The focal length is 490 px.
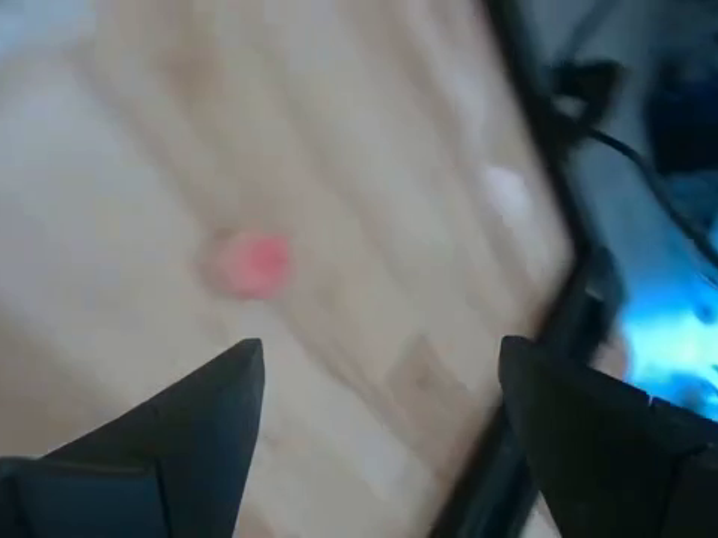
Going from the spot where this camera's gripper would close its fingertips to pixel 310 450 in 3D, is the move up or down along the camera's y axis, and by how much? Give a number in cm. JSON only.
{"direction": "down", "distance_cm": 7.2}

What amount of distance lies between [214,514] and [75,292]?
0.412ft

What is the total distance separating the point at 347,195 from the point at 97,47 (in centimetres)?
12.9

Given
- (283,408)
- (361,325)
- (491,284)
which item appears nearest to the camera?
(283,408)

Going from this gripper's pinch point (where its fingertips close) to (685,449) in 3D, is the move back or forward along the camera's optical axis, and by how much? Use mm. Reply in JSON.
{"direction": "back", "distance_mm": 49}

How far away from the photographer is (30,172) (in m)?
0.16

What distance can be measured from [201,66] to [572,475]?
0.637 ft

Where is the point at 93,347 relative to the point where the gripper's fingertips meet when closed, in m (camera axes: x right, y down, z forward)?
(-0.103, 0.009, 0.063)

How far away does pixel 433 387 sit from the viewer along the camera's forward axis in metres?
0.31

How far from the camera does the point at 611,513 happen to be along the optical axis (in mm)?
71

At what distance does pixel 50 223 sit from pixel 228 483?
0.13 meters

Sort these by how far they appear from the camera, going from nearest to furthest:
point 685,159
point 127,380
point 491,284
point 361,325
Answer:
point 127,380, point 361,325, point 491,284, point 685,159

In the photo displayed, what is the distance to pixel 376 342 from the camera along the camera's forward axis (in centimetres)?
27.2

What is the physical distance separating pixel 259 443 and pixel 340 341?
0.06m

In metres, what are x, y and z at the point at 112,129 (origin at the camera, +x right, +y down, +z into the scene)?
(-0.091, -0.052, 0.176)

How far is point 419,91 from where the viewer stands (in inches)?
11.43

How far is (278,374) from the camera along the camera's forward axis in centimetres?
22.8

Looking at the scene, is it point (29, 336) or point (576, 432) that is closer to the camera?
point (576, 432)

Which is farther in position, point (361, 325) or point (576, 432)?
point (361, 325)

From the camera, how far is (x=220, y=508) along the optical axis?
0.255ft

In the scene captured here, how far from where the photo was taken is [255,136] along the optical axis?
0.22m

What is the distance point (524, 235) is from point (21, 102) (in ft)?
1.07

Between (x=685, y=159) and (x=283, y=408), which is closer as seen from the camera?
(x=283, y=408)

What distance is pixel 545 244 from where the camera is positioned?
1.308 ft

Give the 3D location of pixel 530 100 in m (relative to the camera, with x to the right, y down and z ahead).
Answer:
(0.124, -0.122, 0.360)

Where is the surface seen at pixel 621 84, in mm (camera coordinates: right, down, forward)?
(194, -137, 367)

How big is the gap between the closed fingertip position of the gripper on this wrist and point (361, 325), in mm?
155
